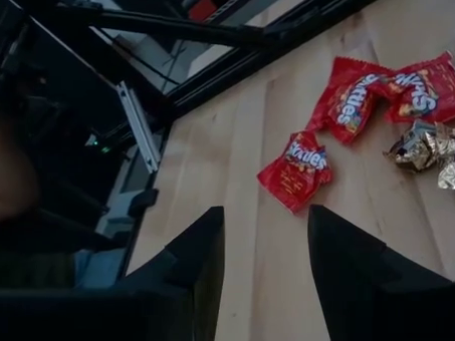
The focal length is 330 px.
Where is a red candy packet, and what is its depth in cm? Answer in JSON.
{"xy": [292, 177], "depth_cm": 29.2}
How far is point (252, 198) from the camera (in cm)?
32.9
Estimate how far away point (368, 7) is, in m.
0.39
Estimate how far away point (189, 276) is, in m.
0.06
